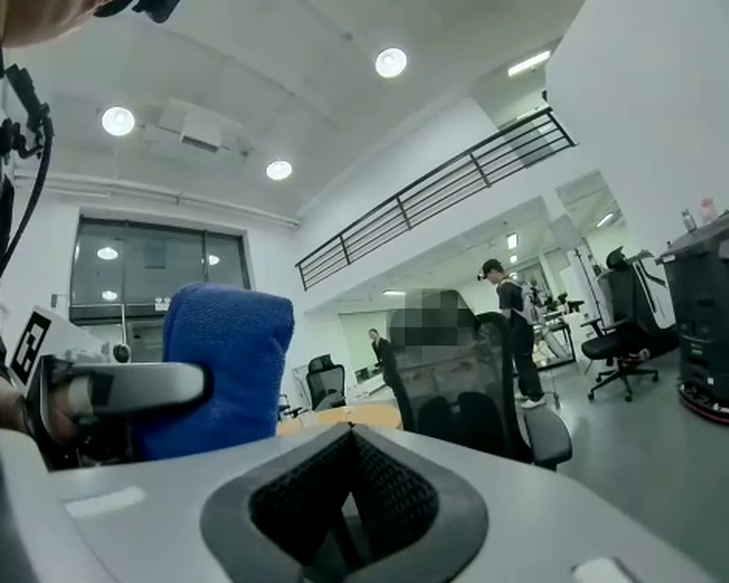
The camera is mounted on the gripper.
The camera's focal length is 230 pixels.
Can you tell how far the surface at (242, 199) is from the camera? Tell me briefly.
Roughly 4.85 metres.

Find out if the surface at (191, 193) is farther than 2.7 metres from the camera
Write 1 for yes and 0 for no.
1

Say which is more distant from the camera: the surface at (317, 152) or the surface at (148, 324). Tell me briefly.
The farther one is the surface at (317, 152).

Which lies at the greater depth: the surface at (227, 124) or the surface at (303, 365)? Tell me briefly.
The surface at (303, 365) is more distant.

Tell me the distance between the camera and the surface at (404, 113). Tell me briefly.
I'd say 4.27 metres.

